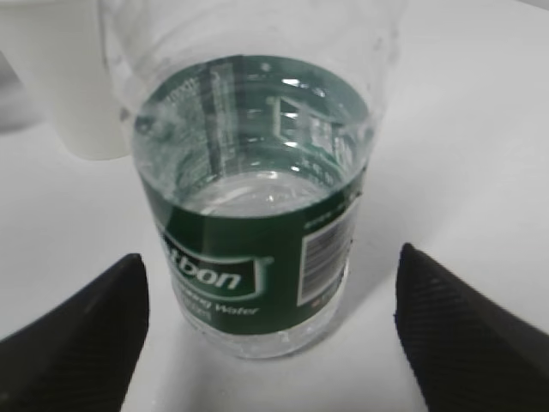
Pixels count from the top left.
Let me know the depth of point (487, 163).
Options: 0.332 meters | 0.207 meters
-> 0.207 meters
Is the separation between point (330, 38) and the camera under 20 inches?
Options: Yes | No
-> Yes
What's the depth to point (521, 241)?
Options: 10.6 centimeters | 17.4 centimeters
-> 17.4 centimeters
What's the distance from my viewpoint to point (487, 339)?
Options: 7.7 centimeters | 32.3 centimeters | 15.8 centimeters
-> 7.7 centimeters
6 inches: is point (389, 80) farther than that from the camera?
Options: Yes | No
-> Yes
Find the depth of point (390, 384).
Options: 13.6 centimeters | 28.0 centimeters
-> 13.6 centimeters
